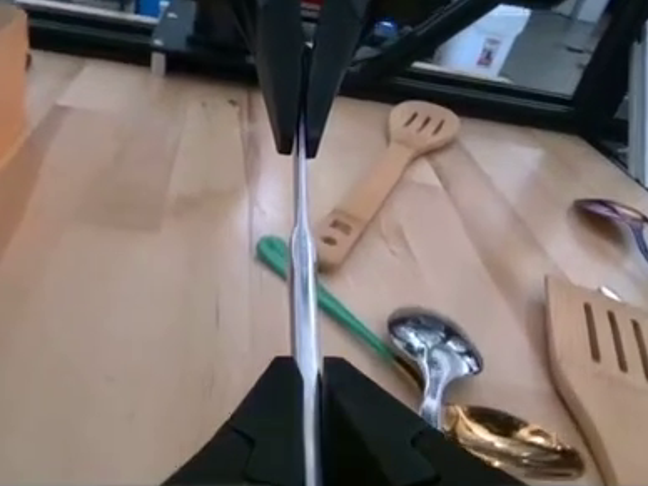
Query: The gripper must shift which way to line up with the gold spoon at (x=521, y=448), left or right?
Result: Right.
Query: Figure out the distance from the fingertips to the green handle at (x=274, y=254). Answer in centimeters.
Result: 18.6 centimeters.
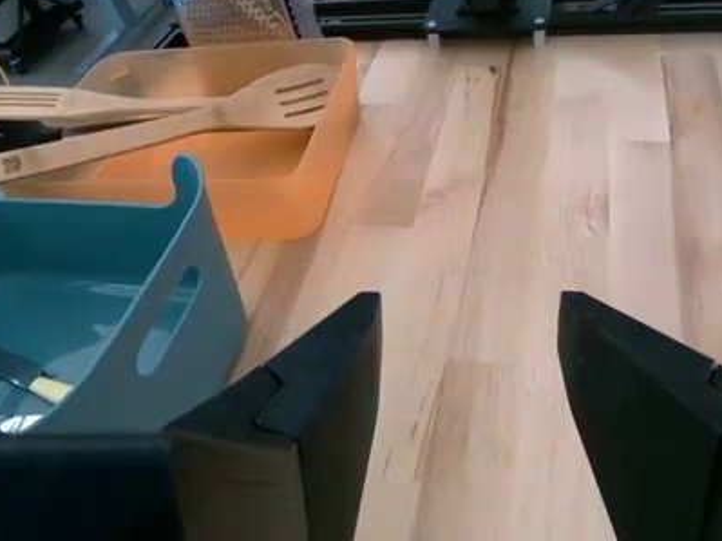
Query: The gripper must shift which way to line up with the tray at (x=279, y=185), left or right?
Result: Left.
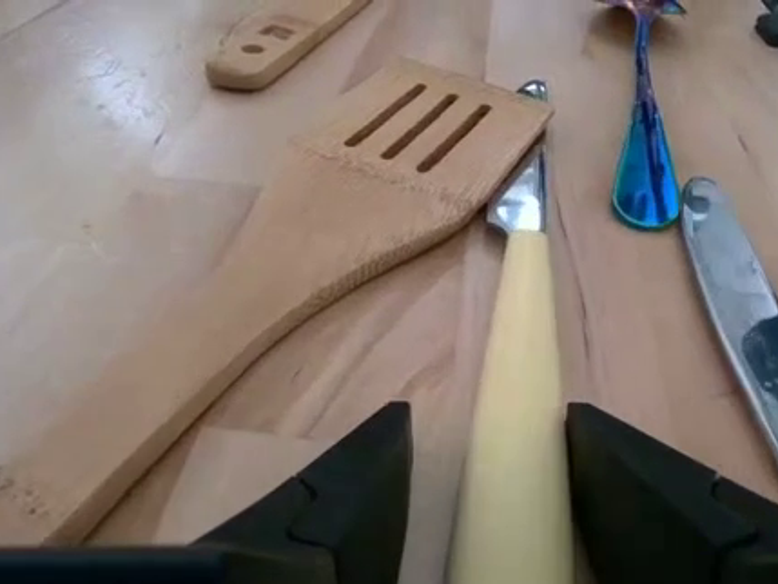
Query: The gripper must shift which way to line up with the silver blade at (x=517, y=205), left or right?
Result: Right.
